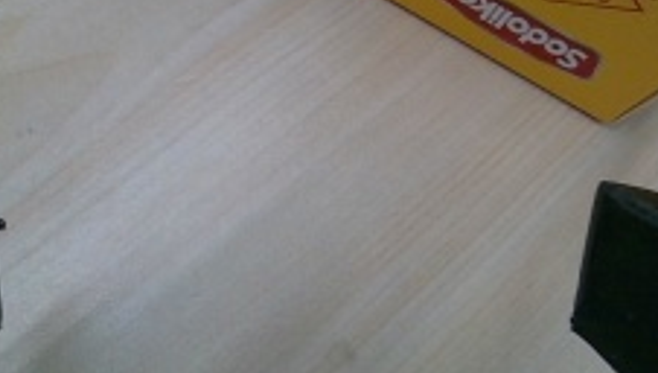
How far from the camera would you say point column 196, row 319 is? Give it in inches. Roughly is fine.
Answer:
Roughly 5 in.
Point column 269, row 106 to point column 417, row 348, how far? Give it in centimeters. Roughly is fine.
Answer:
Estimated: 6 cm.
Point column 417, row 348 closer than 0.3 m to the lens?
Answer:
yes
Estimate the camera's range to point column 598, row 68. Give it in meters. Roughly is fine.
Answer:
About 0.16 m.
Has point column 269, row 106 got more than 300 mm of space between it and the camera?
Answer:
no
